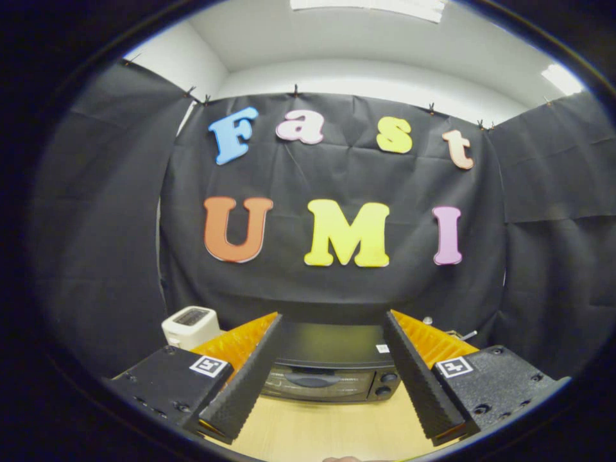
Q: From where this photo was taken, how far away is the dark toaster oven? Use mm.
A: 319
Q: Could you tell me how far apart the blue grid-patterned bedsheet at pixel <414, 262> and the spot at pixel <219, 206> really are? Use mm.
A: no blue grid-patterned bedsheet in view
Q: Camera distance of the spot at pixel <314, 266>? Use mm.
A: 795
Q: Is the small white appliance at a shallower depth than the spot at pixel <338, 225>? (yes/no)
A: yes
